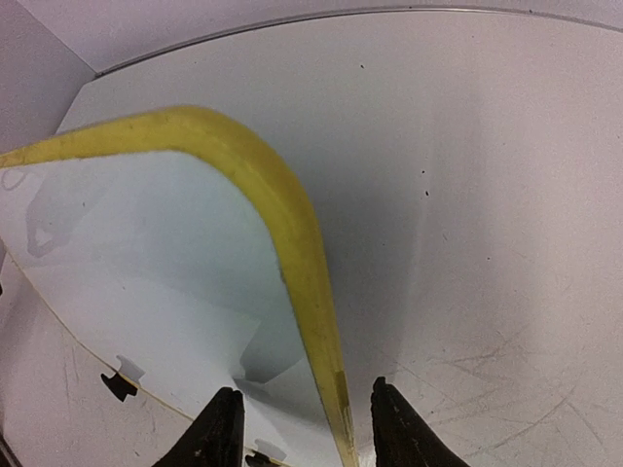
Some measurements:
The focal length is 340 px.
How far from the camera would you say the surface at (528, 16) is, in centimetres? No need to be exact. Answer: Approximately 26 cm.
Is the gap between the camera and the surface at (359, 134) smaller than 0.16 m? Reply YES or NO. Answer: NO.
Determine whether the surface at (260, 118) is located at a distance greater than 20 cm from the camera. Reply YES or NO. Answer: YES.
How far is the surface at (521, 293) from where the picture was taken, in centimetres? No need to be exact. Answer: Approximately 19 cm.
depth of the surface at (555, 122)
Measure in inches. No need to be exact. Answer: Approximately 9 in.
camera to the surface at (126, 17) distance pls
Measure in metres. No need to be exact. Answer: Approximately 0.45 m.
